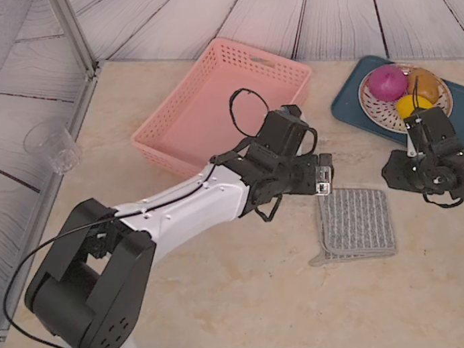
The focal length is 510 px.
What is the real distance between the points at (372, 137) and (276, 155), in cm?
42.4
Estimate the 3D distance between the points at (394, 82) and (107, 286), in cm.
77.1
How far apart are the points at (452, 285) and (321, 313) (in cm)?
23.6
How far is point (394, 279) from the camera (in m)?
0.891
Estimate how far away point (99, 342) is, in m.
0.458
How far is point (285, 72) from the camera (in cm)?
114.5
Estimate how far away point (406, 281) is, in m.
0.889
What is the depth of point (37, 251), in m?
0.468
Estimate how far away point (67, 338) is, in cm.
46.2
